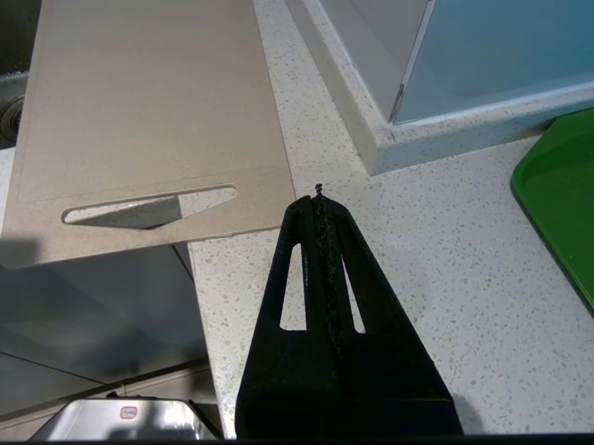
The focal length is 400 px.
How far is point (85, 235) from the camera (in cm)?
34.7
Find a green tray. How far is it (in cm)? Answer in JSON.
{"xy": [591, 184], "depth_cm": 34.8}
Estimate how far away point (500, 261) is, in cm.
31.0
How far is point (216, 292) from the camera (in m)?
0.310
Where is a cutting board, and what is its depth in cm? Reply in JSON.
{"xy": [151, 121], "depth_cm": 40.9}
